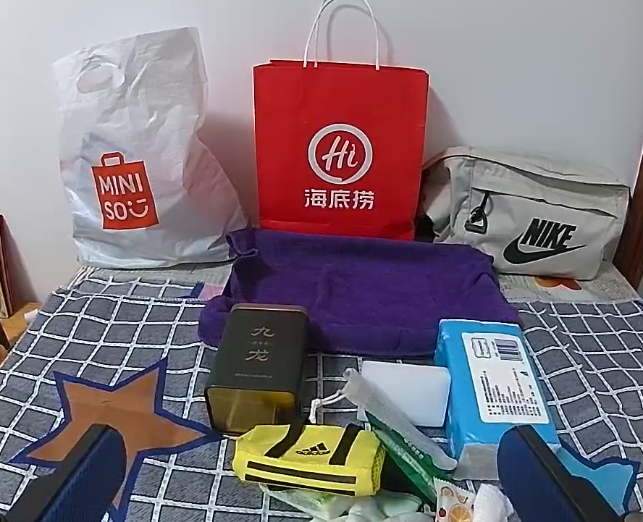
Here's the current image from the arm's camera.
I'd like to know which is nearer the camera: the spot at pixel (617, 292) or the spot at pixel (571, 507). Answer in a sentence.

It's the spot at pixel (571, 507).

Estimate the camera's range to the spot at pixel (59, 410). In mm, please. Tell me briefly.

Roughly 366 millimeters from the viewpoint.

Estimate the camera's range to the spot at pixel (274, 2). In mm, please. Answer in a sentence.

The spot at pixel (274, 2) sits about 589 millimeters away.

How much distance separates the camera from the spot at pixel (397, 122)? In mm, please. Tell me briefly.

About 562 millimeters.

Camera distance of the spot at pixel (636, 97)? In mm, please. Answer in a sentence.

Its depth is about 638 millimeters.

At what distance from the camera does the spot at pixel (384, 381) appear? In mm, please. Tell me briefly.

378 millimeters.

